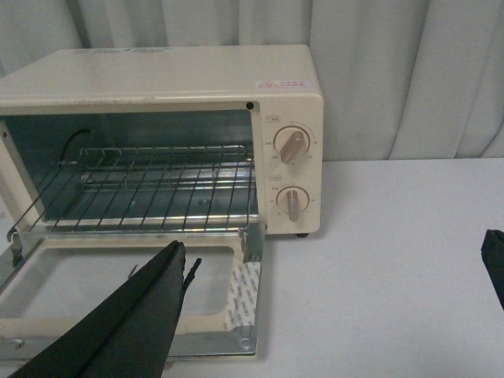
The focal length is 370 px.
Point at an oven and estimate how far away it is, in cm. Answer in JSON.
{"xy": [132, 151], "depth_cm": 56.1}
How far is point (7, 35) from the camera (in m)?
0.50
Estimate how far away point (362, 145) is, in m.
0.63
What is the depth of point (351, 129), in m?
0.61
